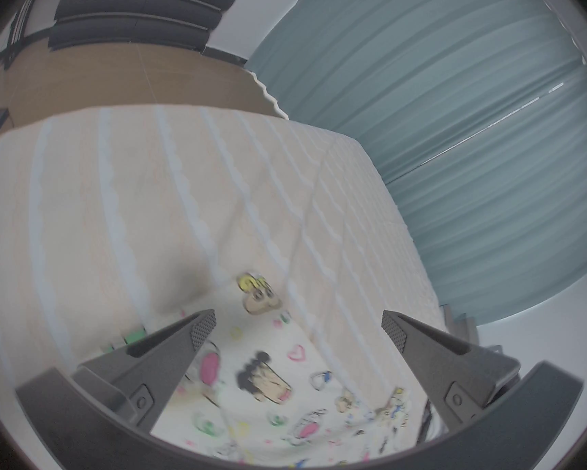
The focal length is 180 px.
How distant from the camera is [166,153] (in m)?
0.17

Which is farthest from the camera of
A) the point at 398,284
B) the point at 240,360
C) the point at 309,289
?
the point at 398,284

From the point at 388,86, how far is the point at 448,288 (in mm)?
1641

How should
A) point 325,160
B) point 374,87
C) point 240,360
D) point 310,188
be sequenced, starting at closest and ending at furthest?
point 240,360
point 310,188
point 325,160
point 374,87

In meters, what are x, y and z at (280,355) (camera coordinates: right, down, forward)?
(-0.015, 0.127, 0.167)

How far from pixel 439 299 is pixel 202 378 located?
1.87 meters

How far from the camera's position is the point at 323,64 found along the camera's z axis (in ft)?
3.23

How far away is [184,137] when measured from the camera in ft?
0.63

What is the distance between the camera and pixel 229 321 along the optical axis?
5.94 inches

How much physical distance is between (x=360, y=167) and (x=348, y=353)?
0.69 metres

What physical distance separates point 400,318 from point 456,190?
1.36 meters

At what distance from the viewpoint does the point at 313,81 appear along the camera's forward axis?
3.581 feet

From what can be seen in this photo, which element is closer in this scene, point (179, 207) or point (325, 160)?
point (179, 207)

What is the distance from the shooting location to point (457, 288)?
3.711ft

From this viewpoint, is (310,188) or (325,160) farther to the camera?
(325,160)

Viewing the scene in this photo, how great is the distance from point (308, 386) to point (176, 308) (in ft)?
0.55

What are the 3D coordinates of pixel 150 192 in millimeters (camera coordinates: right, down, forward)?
(-143, -41, 145)

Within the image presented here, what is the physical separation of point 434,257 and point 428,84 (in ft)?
4.06

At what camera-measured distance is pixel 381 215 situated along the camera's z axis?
0.64 meters

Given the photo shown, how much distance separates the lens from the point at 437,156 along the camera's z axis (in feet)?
2.89

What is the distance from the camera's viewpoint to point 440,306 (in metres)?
1.30

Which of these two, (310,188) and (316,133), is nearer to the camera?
(310,188)

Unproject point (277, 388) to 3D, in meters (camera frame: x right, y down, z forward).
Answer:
(-0.017, 0.157, 0.147)
